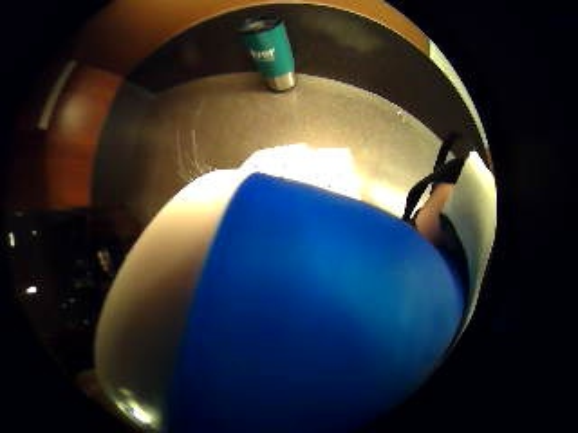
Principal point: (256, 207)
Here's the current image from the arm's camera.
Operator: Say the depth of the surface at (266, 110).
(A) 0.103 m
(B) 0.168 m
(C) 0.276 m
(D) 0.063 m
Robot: C
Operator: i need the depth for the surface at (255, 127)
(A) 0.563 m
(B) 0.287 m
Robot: B
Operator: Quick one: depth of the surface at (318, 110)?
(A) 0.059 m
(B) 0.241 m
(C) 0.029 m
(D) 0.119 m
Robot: B
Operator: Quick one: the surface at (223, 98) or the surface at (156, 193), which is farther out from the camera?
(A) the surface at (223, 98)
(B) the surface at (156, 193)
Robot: B
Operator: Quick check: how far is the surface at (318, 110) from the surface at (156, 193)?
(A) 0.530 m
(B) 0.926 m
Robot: A
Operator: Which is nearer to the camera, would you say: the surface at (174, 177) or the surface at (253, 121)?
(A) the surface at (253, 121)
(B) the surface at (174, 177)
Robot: A
